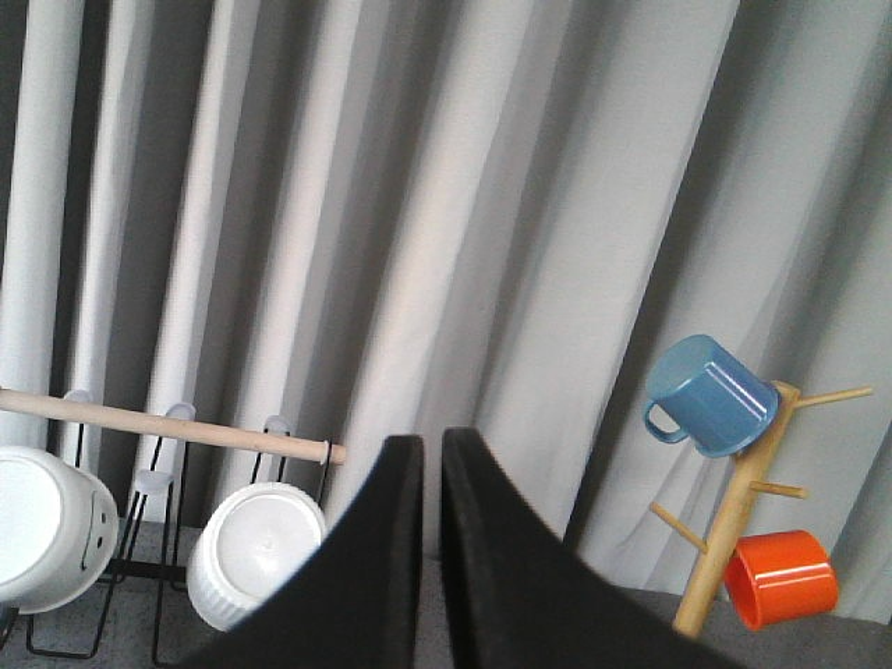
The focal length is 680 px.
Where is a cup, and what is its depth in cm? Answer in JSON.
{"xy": [722, 407], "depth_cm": 51.3}
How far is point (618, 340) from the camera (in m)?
0.622
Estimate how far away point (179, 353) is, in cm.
55.9
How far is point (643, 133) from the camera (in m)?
0.581
